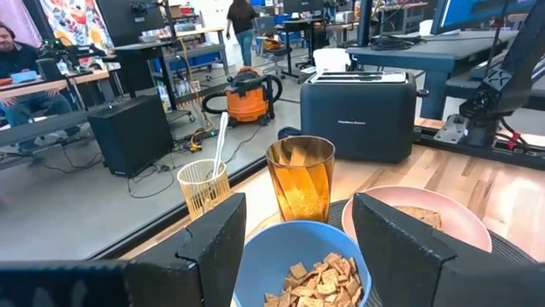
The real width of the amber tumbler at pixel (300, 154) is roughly 7.8 cm.
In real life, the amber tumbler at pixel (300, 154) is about 11.7 cm long.
